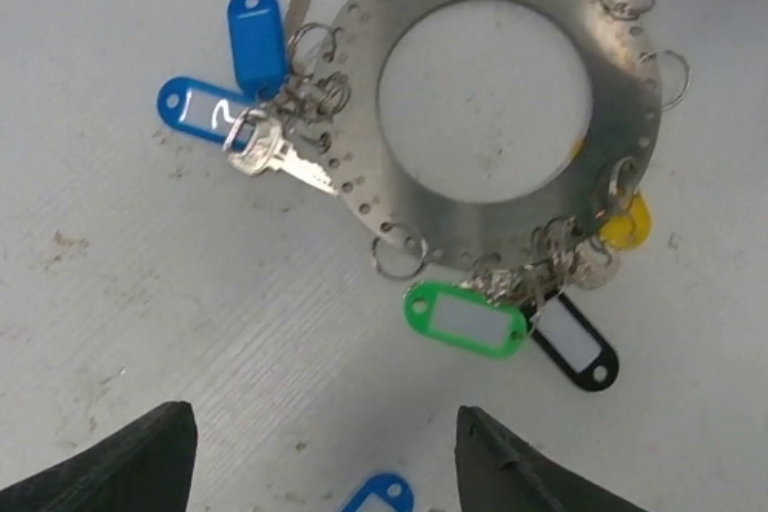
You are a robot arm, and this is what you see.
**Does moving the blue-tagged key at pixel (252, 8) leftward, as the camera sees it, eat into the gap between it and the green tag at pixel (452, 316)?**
No.

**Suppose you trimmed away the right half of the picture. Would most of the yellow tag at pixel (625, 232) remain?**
No.

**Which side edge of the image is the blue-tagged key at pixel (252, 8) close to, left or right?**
Left.

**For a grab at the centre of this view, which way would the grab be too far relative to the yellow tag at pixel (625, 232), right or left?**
Left.

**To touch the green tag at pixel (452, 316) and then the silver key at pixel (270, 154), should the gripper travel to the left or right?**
Left.

